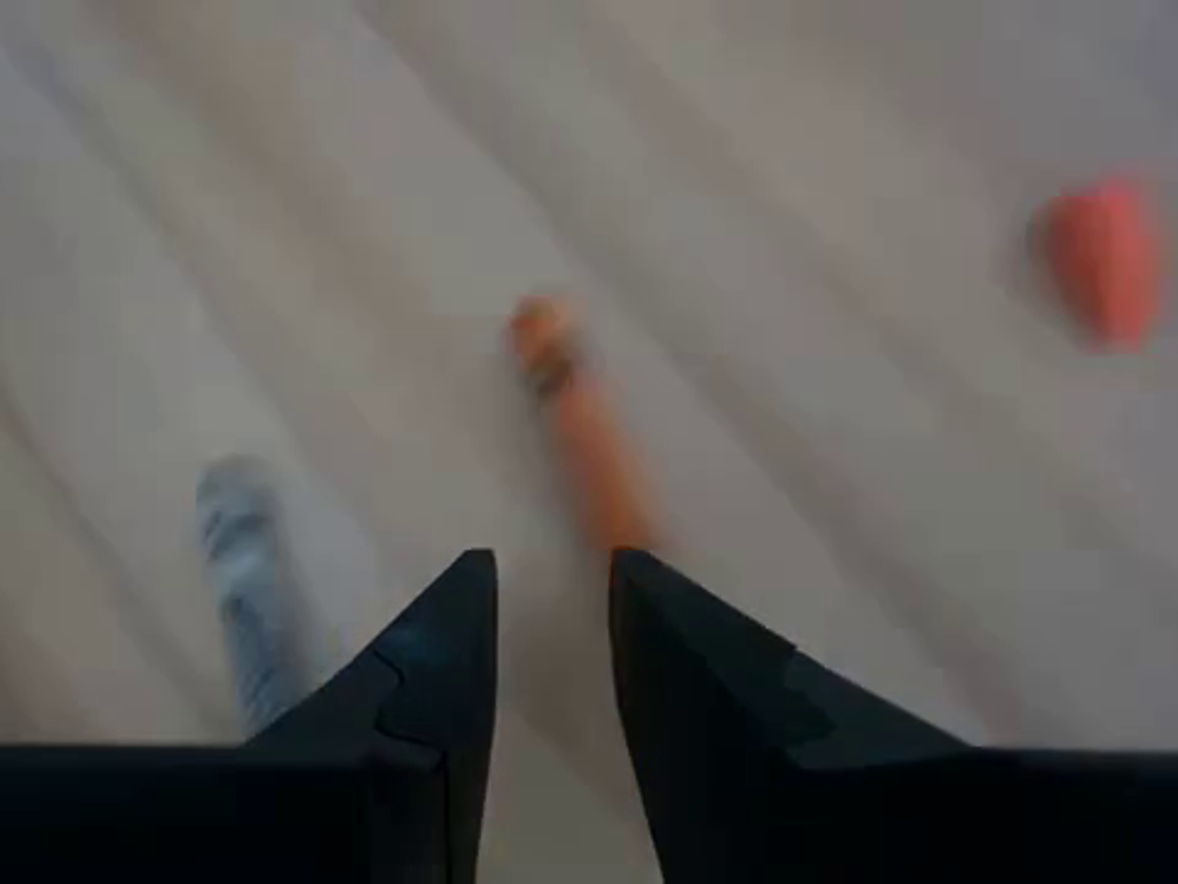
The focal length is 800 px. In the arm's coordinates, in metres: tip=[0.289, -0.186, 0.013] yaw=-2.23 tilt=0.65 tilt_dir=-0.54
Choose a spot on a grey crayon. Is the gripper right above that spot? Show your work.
Grey crayon: pixel (251, 590)
Going straight down, the gripper lands at: (556, 593)
Gap right in the image ≈ -0.048 m
Gap up in the image ≈ 0.000 m
Image right, in the arm's axes = (cos(yaw), sin(yaw)) = (cos(-2.23), sin(-2.23)) = (-0.612, -0.790)
Image up, in the arm's axes = (-sin(yaw), cos(yaw)) = (0.790, -0.612)
Move = gap right × image right + gap up × image up = -0.048 × (-0.612, -0.790) + 0.000 × (0.790, -0.612) = (0.029, 0.038) m
Target = tip + move = (0.289, -0.186) + (0.029, 0.038) = (0.318, -0.148) m
Distance to move = √(0.029² + 0.038²) = 0.048 m
Lined up (within 0.02 m)? 0.048 ≥ 0.02, so no
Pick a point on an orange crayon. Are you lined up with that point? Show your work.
Orange crayon: pixel (582, 430)
Going straight down, the gripper lands at: (556, 593)
Gap right in the image ≈ 0.005 m
Gap up in the image ≈ 0.026 m
Image right, in the arm's axes = (cos(yaw), sin(yaw)) = (cos(-2.23), sin(-2.23)) = (-0.612, -0.790)
Image up, in the arm's axes = (-sin(yaw), cos(yaw)) = (0.790, -0.612)
Move = gap right × image right + gap up × image up = 0.005 × (-0.612, -0.790) + 0.026 × (0.790, -0.612) = (0.017, -0.020) m
Target = tip + move = (0.289, -0.186) + (0.017, -0.020) = (0.306, -0.206) m
Distance to move = √(0.017² + (-0.020)²) = 0.026 m
Lined up (within 0.02 m)? 0.026 ≥ 0.02, so no
